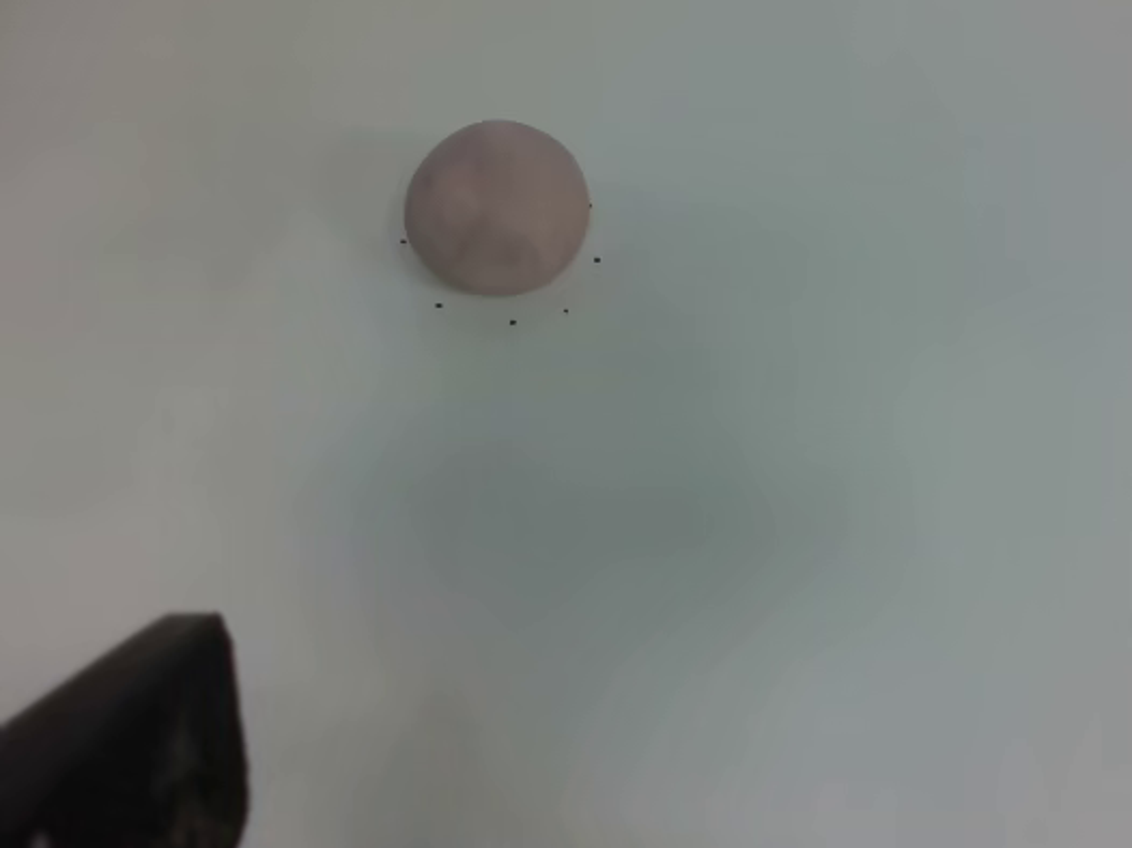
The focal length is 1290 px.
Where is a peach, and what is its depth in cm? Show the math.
Location: (498, 205)
Endpoints: (435, 147), (560, 272)
Size in pixels = √((560 - 435)² + (272 - 147)²) = 177 px
Physical size ≈ 6.6 cm
Depth = focal length × physical size / size in pixels = 1290 × 6.6 / 177 = 48.1 cm
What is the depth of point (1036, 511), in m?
0.448
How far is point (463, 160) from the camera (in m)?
0.479
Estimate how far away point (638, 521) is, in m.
0.439
